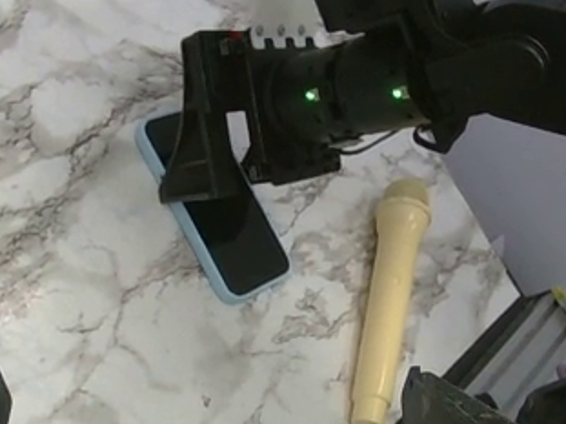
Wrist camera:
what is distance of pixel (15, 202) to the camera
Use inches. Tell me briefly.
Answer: The distance between the lens and pixel (15, 202) is 17.4 inches.
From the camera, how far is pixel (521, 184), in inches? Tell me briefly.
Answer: The picture puts pixel (521, 184) at a depth of 31.2 inches.
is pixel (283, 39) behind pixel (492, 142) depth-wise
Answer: no
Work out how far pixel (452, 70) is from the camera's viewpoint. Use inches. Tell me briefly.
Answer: Along the camera's viewing axis, pixel (452, 70) is 14.3 inches out.
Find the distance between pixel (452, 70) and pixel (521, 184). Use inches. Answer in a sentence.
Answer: In the real scene, pixel (452, 70) and pixel (521, 184) are separated by 18.3 inches, point to point.
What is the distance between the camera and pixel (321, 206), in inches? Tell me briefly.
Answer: The camera is separated from pixel (321, 206) by 24.5 inches.
